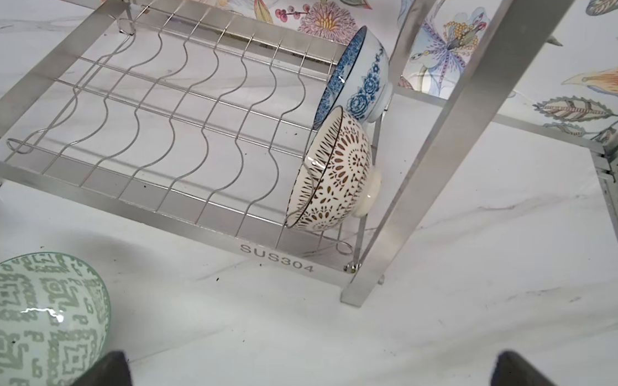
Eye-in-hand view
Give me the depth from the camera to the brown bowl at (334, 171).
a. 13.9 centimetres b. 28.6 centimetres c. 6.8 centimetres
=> b. 28.6 centimetres
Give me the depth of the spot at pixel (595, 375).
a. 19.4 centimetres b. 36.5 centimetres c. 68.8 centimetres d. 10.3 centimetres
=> b. 36.5 centimetres
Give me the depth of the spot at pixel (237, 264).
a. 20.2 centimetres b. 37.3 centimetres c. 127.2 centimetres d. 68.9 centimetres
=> b. 37.3 centimetres
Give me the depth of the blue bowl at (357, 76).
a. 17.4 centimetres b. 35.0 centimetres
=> b. 35.0 centimetres
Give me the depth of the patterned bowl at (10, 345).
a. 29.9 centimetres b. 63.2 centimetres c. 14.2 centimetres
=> a. 29.9 centimetres
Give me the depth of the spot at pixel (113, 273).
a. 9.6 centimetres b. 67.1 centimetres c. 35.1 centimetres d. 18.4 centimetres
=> c. 35.1 centimetres
